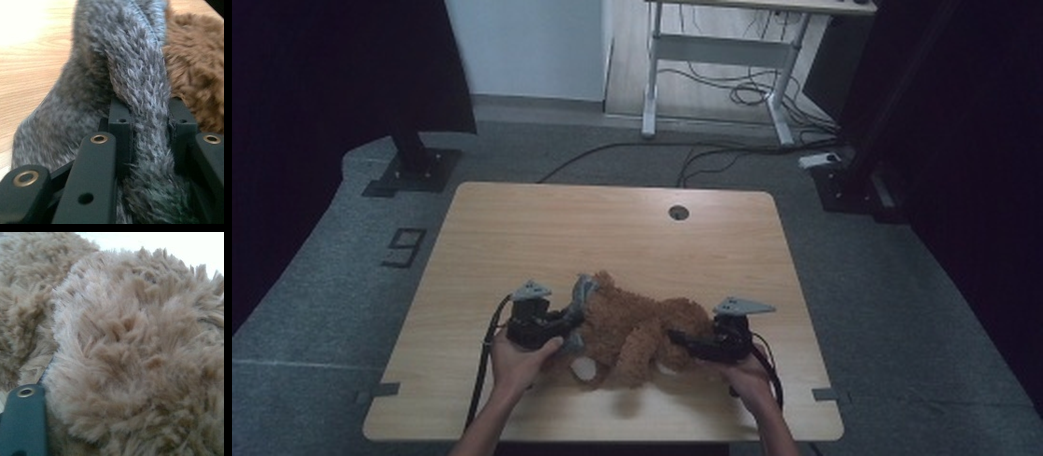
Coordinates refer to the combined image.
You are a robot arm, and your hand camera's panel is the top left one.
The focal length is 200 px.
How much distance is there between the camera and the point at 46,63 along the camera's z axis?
0.219 m

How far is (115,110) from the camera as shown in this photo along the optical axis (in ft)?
0.296

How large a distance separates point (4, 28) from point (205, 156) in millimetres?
243

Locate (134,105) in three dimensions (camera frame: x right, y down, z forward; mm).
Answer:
(10, -3, 89)

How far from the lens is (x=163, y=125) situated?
0.280 feet

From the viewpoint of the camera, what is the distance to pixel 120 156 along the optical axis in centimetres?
8.4

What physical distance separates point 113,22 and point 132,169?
0.225 feet

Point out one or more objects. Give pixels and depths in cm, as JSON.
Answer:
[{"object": "grey knit", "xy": [130, 70], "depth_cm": 9.2}]

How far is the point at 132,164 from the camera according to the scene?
84 millimetres

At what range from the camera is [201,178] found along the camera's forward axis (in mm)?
68

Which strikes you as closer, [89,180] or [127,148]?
[89,180]

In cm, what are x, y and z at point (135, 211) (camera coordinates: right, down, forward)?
(1.0, 4.0, 8.0)

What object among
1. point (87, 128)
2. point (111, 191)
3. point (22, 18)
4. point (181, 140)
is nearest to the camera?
point (111, 191)

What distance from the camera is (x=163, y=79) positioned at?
0.090 m

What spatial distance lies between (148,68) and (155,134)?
2.9 cm

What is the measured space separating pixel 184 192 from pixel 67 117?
0.073m

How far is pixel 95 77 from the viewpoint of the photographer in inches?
4.37

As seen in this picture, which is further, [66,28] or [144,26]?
[66,28]
